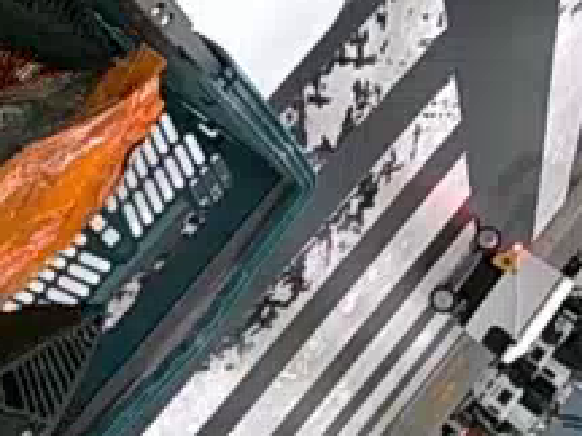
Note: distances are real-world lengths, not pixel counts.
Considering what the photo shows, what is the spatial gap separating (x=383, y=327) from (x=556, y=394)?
626.4 centimetres

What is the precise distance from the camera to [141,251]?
1.154 feet

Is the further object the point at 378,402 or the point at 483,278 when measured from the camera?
the point at 378,402

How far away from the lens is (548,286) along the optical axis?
3990 millimetres

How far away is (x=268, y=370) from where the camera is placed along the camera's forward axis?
2866mm

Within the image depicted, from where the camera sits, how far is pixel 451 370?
6.61 metres

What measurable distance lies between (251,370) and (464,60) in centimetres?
168.4

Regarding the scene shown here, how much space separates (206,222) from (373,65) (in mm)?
1780

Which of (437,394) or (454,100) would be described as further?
(437,394)

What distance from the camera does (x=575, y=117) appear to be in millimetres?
4364

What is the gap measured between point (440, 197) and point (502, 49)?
0.89m

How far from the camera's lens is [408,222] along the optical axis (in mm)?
3085

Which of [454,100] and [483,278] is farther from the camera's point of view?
[483,278]

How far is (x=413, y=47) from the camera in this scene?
2.11 m

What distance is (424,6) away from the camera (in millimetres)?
2014

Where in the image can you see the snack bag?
(6, 227)

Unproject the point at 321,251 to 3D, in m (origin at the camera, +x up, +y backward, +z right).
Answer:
(-0.144, -2.557, 0.136)

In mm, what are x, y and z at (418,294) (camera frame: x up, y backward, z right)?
(-525, -4034, 882)
